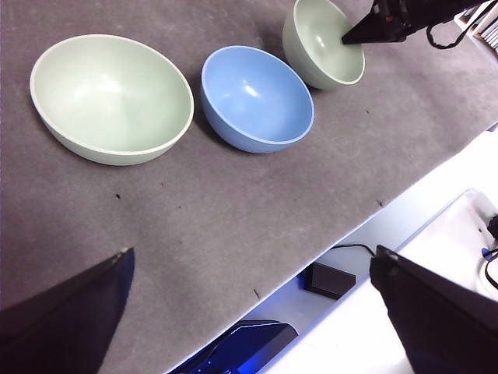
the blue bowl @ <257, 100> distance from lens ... 0.453 m
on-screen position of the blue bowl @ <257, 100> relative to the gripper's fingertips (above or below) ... Above
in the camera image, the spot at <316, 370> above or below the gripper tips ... Below
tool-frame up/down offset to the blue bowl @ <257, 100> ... Up 0.016 m
